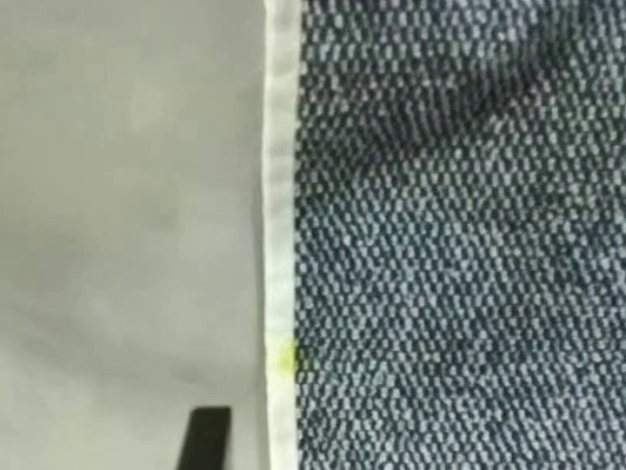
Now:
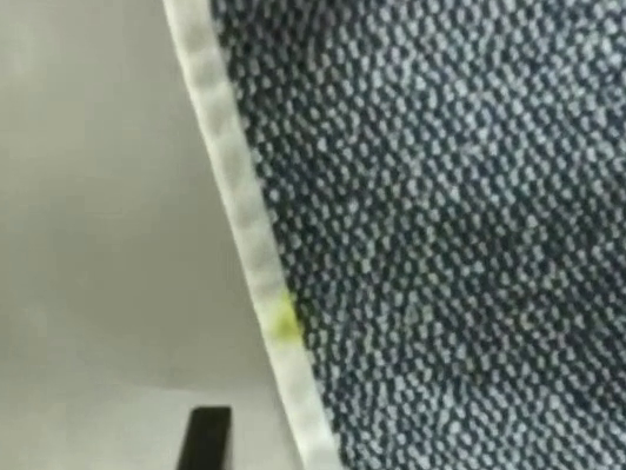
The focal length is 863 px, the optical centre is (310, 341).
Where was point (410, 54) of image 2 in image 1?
[426, 194]
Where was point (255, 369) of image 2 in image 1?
[253, 390]
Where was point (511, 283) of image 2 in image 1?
[457, 374]
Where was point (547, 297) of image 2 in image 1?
[480, 391]
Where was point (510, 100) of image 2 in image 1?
[489, 245]
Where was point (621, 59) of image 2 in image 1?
[574, 238]
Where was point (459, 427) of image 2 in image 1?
[392, 468]
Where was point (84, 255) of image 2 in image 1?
[148, 270]
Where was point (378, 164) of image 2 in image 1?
[383, 264]
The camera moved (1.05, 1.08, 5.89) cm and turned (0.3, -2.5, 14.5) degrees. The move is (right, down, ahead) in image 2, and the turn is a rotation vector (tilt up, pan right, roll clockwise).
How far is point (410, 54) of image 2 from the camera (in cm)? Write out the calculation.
Match in image 1: (426, 194)
Lens distortion: small
With the camera's turn undone = (426, 194) rotated by (-0.3, 2.5, -14.5) degrees = (424, 169)
Shift in y = 169 - 54 = 115 px
Pixels from centre = 169 - 341 = -172 px
Depth = (focal length * move down - pixels from centre * move ahead) / shift = (863 * 1.08 - (-172) * 5.89) / 115 = (932.04 - (-1013.08)) / 115 = 1945.12 / 115 = 16.9 cm
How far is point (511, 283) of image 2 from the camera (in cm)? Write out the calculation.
Match in image 1: (457, 374)
Lens distortion: small
With the camera's turn undone = (457, 374) rotated by (-0.3, 2.5, -14.5) degrees = (500, 336)
Shift in y = 336 - 283 = 53 px
Pixels from centre = 336 - 341 = -5 px
Depth = (focal length * move down - pixels from centre * move ahead) / shift = (863 * 1.08 - (-5) * 5.89) / 53 = (932.04 - (-29.45)) / 53 = 961.49 / 53 = 18.1 cm
